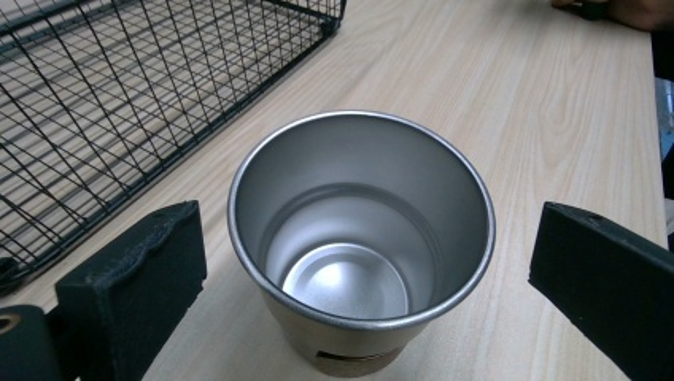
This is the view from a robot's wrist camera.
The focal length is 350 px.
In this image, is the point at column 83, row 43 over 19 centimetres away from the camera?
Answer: Yep
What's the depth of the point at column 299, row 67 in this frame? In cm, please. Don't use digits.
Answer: Twenty-nine centimetres
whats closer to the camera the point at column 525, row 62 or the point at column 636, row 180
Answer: The point at column 636, row 180
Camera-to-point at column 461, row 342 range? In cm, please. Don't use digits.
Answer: Sixteen centimetres
